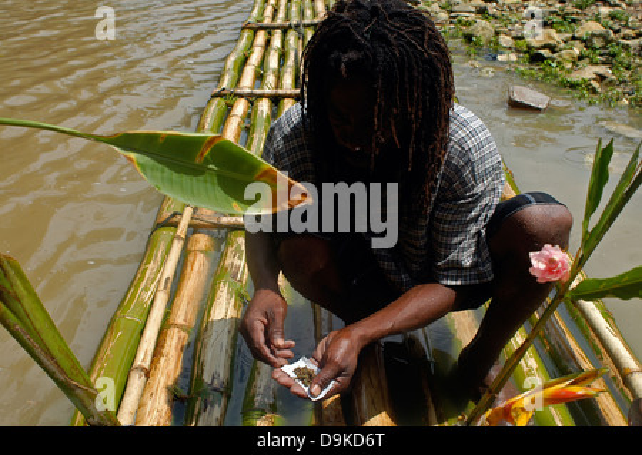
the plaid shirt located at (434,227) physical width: 0.48 m
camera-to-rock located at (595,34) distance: 4.55 m
